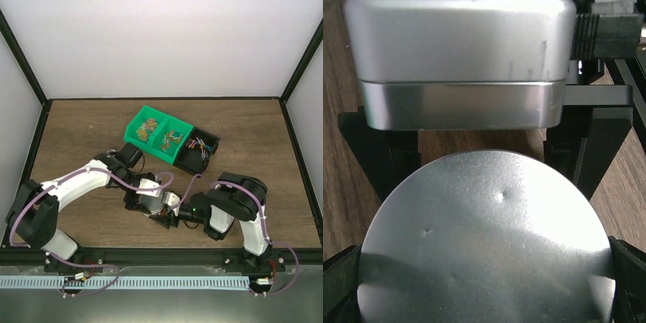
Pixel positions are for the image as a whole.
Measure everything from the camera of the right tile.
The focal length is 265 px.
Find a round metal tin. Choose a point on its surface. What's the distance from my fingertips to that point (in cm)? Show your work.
Where the fingertips would meet: pixel (486, 259), depth: about 9.5 cm
Round metal tin: pixel (489, 222), depth: about 8.3 cm
Ahead = object depth - fingertip depth = 8.3 - 9.5 = -1.2 cm
Right of the fingertips: about 0.1 cm
Down from the fingertips: about -1.6 cm
Total distance = sqrt(ahead^2 + right^2 + down^2) = sqrt((-1.2)^2 + 0.1^2 + (-1.6)^2) = 2.0 cm
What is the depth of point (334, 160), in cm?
19.6
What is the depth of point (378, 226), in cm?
8.5
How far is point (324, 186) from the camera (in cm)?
19.2
